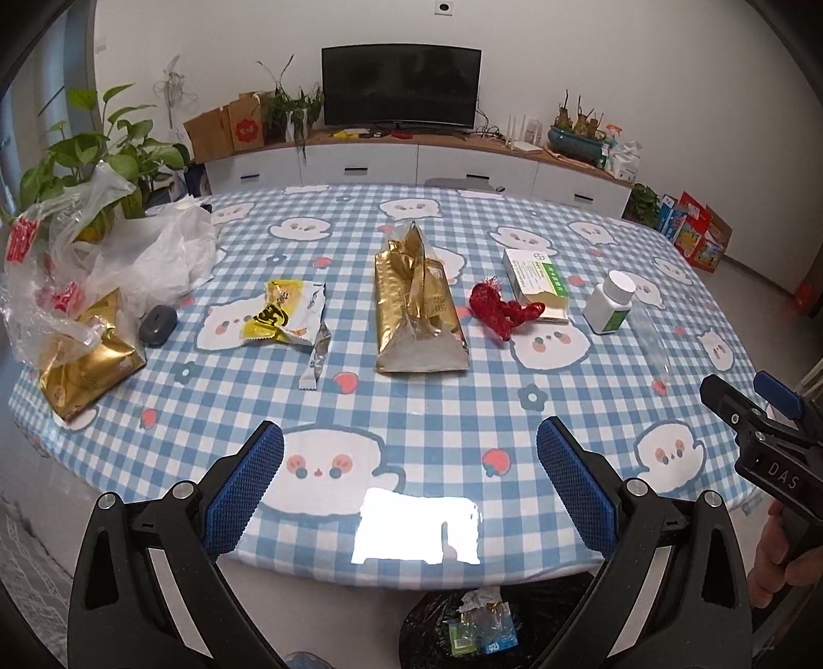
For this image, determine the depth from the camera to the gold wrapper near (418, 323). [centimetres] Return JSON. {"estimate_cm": 23.3}
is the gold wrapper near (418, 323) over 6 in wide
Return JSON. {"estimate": false}
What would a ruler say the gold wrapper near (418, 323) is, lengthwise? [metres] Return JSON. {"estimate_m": 0.125}
